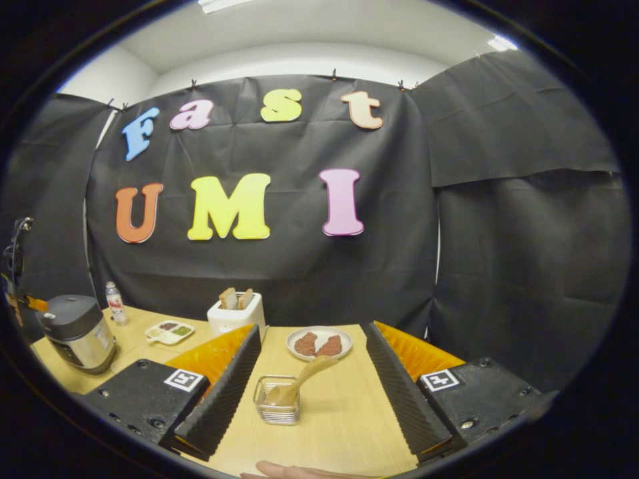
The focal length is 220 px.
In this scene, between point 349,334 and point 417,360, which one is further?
point 349,334

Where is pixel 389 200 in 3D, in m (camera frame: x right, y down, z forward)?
(0.304, -0.191, 0.877)

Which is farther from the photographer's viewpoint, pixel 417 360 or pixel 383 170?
pixel 383 170

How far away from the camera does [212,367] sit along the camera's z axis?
0.079 meters

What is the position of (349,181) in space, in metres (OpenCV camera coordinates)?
(0.128, -0.276, 0.860)

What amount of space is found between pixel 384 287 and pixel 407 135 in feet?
2.793

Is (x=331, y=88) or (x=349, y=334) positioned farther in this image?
(x=331, y=88)

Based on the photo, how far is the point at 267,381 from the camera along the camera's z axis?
1.327 feet

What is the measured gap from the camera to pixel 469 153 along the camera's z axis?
2.201ft

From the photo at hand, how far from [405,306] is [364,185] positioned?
627mm

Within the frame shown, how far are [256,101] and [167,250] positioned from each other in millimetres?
924

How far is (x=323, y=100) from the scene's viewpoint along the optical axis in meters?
0.901

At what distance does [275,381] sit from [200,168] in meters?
0.942

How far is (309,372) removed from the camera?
0.295 m

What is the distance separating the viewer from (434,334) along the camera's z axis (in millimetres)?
852

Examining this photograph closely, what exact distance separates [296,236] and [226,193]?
1.177ft

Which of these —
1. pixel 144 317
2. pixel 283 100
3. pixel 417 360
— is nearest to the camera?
pixel 417 360

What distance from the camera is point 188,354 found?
8.5 centimetres

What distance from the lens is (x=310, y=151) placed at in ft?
2.850

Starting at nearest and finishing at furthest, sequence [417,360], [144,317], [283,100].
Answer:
[417,360] < [144,317] < [283,100]

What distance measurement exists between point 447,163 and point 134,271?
5.089 feet

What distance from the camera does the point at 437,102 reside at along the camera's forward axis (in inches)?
30.77

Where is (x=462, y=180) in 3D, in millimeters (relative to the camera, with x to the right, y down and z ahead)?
(609, -285, 730)
